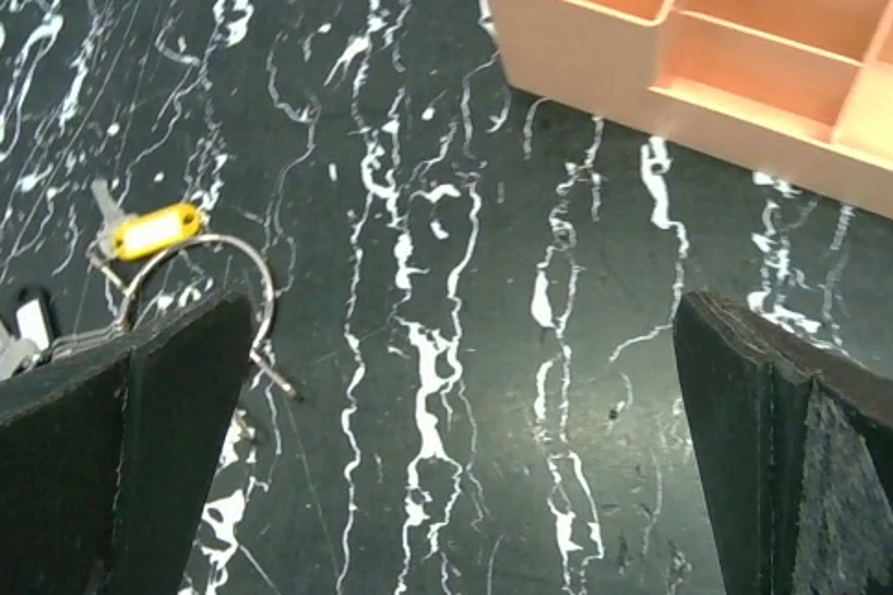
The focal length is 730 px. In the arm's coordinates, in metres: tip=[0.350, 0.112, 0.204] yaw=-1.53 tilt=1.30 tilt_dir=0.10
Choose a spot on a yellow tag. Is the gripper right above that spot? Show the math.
Yellow tag: pixel (163, 228)
Spot straight below the gripper: (556, 429)
Offset right in the image ≈ -0.204 m
Offset up in the image ≈ 0.107 m
Image right, in the arm's axes = (cos(yaw), sin(yaw)) = (cos(-1.53), sin(-1.53)) = (0.041, -0.999)
Image up, in the arm's axes = (-sin(yaw), cos(yaw)) = (0.999, 0.041)
Move = offset right × image right + offset up × image up = -0.204 × (0.041, -0.999) + 0.107 × (0.999, 0.041) = (0.099, 0.208) m
New position = tip + move = (0.350, 0.112) + (0.099, 0.208) = (0.449, 0.320) m
Distance to move = √(0.099² + 0.208²) = 0.230 m
Lined up (within 0.02 m)? 0.230 ≥ 0.02, so no
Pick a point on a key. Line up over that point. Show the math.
Key: pixel (15, 352)
Spot straight below the gripper: (556, 429)
Offset right in the image ≈ -0.277 m
Offset up in the image ≈ 0.045 m
Image right, in the arm's axes = (cos(yaw), sin(yaw)) = (cos(-1.53), sin(-1.53)) = (0.041, -0.999)
Image up, in the arm's axes = (-sin(yaw), cos(yaw)) = (0.999, 0.041)
Move = offset right × image right + offset up × image up = -0.277 × (0.041, -0.999) + 0.045 × (0.999, 0.041) = (0.034, 0.279) m
New position = tip + move = (0.350, 0.112) + (0.034, 0.279) = (0.384, 0.391) m
Distance to move = √(0.034² + 0.279²) = 0.281 m
Lined up before the move (within 0.02 m)? 0.281 ≥ 0.02, so no
